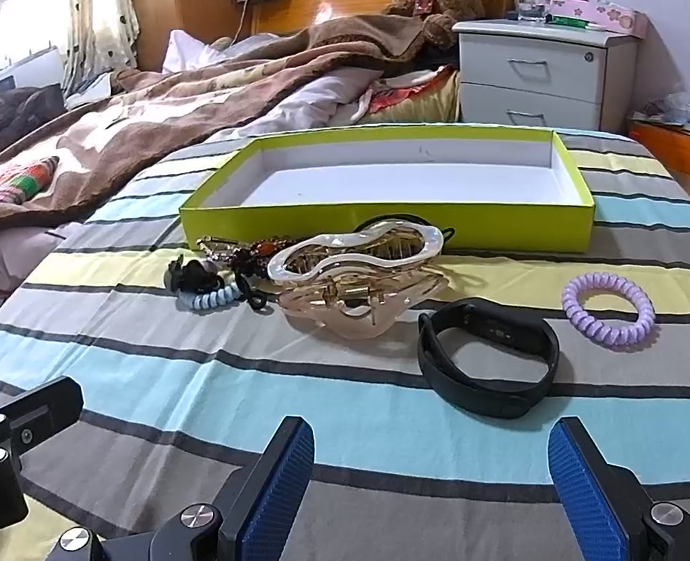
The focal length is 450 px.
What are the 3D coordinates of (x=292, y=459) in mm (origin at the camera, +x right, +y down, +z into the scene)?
(-14, 42, 101)

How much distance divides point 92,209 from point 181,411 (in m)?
0.565

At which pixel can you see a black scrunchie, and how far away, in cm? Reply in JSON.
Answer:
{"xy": [194, 278], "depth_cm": 26.1}

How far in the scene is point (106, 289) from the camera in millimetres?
299

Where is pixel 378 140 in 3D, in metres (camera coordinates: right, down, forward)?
(0.027, -0.125, 0.388)

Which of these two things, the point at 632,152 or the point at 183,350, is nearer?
the point at 183,350

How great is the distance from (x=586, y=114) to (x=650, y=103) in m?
0.427

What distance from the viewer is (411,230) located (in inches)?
8.91

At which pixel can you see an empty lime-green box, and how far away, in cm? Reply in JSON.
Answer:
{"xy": [516, 229], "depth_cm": 24.9}

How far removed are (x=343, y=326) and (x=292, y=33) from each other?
2146mm

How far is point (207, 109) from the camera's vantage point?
1023 millimetres

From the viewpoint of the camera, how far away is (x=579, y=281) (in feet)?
0.710

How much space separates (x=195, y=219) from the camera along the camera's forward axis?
299 mm

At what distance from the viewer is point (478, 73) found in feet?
3.369

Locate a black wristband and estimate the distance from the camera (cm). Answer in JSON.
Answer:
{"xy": [488, 360], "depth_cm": 19.3}

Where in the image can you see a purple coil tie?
(608, 310)

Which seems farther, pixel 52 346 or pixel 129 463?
pixel 52 346

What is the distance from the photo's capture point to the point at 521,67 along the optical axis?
0.939 meters

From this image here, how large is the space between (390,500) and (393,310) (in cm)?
9.4

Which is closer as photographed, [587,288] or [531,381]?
[531,381]

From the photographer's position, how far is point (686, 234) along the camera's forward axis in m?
0.248
